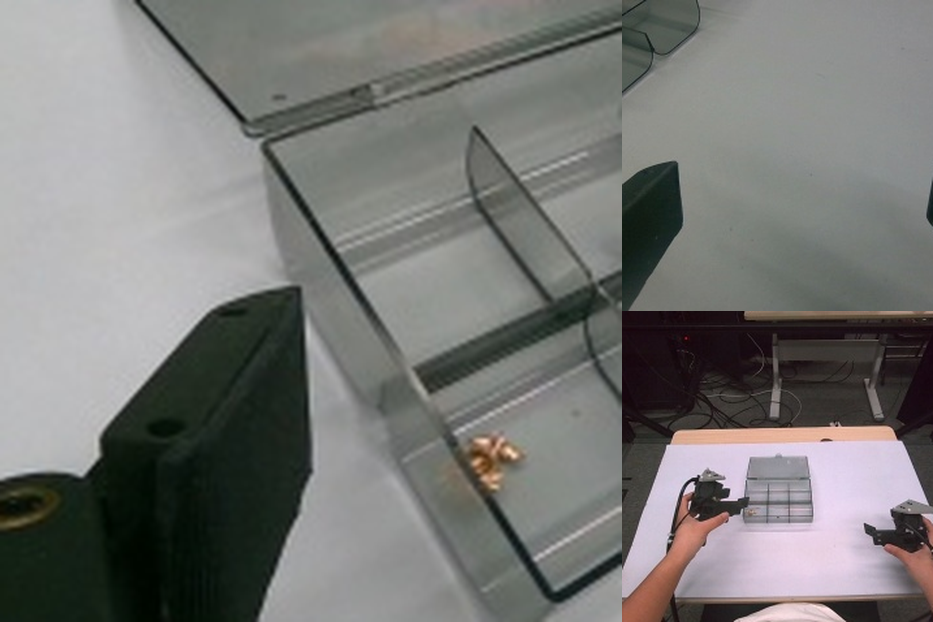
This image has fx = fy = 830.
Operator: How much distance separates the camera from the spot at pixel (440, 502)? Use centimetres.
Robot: 18.0 cm
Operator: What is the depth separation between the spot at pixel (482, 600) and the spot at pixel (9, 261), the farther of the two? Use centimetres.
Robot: 5.4 cm
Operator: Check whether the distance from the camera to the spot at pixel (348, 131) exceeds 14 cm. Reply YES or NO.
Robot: YES
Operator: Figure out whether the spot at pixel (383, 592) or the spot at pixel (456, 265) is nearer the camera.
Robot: the spot at pixel (383, 592)
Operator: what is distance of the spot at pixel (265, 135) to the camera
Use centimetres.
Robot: 20.8 cm
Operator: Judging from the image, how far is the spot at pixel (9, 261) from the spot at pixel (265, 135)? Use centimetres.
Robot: 7.9 cm
